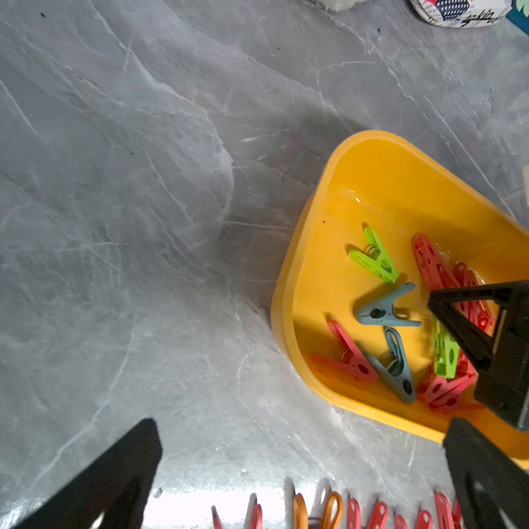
Prompt: Is the red clothespin at <353, 364> within a radius of 6.1 centimetres around the gripper fingertips?
Response: No

Prompt: How deep is the grey-blue clothespin at <397, 377> relative to the fingertips, in the gripper's pointing direction? Write numbers in words.
Response: Eleven centimetres

Prompt: For the green clothespin at <376, 261>, what's the left/right correction for the gripper? Write numbers in words.
Response: Right: six centimetres

